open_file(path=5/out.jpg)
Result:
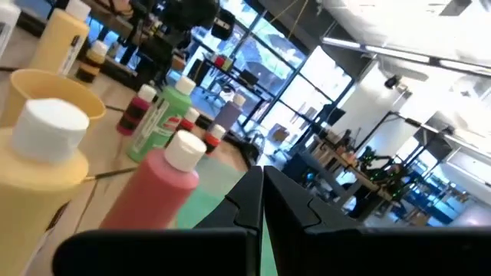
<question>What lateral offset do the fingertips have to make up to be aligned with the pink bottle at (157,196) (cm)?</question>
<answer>Close to 7.6 centimeters to the left.</answer>
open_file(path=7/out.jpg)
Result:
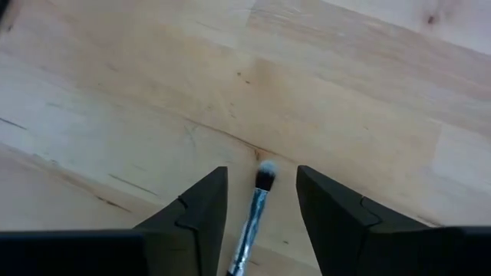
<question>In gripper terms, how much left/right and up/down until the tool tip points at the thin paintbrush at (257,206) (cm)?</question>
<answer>Adjust 0.4 centimeters to the left and 1.9 centimeters down.</answer>
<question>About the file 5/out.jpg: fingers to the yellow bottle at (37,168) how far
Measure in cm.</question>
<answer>Approximately 11.1 centimeters.</answer>
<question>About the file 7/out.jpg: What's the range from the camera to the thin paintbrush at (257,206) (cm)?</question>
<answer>Depth: 12.1 centimeters.</answer>
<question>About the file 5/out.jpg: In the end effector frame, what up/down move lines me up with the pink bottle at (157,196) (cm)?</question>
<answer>5.3 centimeters down in the tool frame.</answer>
